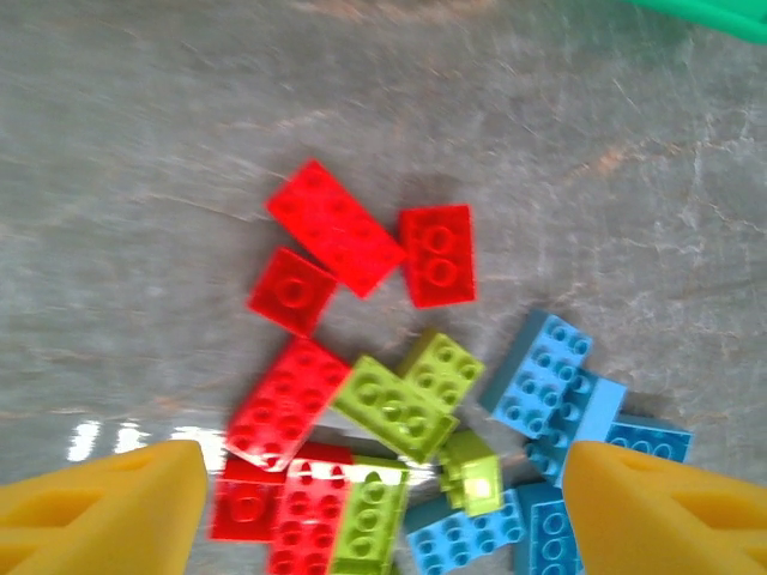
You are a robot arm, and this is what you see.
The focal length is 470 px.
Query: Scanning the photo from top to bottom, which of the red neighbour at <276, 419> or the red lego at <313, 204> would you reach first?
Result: the red lego
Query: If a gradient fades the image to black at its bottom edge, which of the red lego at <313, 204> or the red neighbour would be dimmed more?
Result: the red neighbour
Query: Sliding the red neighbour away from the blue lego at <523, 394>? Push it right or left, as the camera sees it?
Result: left
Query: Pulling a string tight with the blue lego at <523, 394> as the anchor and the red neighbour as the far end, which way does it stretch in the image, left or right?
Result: left
